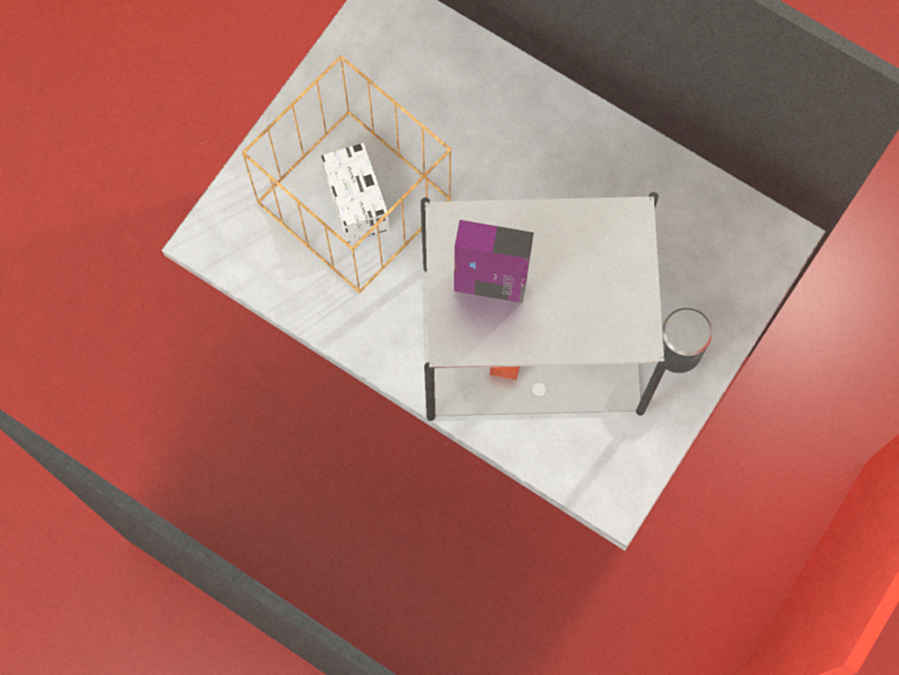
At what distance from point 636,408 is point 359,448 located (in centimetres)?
107.9

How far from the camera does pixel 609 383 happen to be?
2566 millimetres

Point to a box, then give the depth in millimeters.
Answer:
[492,260], 2155 millimeters

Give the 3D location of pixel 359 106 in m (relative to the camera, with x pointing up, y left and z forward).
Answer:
(0.371, 0.145, 2.701)

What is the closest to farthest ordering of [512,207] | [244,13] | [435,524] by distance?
[512,207]
[435,524]
[244,13]

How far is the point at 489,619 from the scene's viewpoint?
11.191 ft

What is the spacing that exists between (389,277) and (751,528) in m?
1.21

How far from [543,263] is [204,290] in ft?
4.73

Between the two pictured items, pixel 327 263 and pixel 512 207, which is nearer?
pixel 512 207

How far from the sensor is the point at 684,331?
8.148 feet

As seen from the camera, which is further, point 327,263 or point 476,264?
point 327,263

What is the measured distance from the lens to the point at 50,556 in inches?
135.61

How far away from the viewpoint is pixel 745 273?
2.62 metres

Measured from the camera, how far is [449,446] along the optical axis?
351.0 centimetres

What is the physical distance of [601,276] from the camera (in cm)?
231.6

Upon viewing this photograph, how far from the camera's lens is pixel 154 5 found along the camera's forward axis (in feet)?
12.43

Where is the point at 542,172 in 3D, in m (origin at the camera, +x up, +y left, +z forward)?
(0.262, -0.148, 2.671)

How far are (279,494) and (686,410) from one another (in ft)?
3.88
